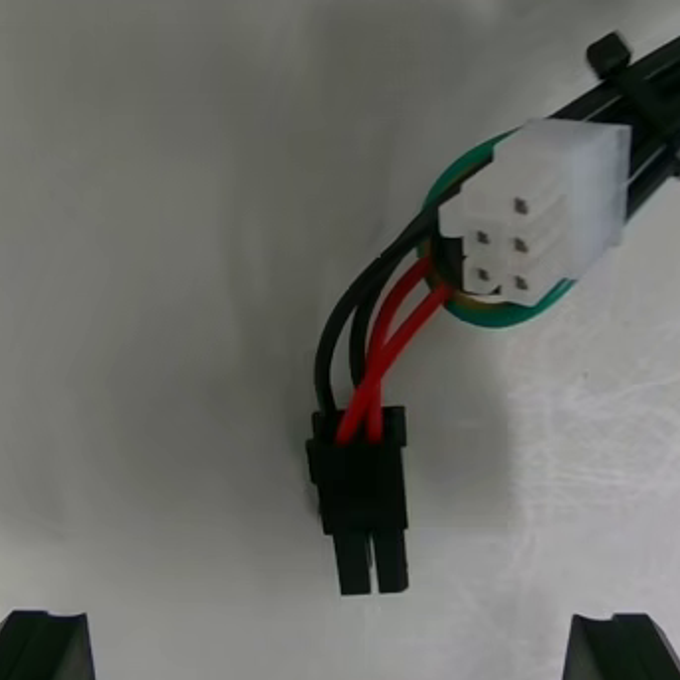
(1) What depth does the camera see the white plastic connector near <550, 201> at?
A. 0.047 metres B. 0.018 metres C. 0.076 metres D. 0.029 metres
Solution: C
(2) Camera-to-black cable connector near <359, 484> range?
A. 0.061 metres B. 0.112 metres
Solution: B
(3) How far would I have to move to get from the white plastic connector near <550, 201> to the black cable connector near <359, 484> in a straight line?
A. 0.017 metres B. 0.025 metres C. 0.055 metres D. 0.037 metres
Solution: C
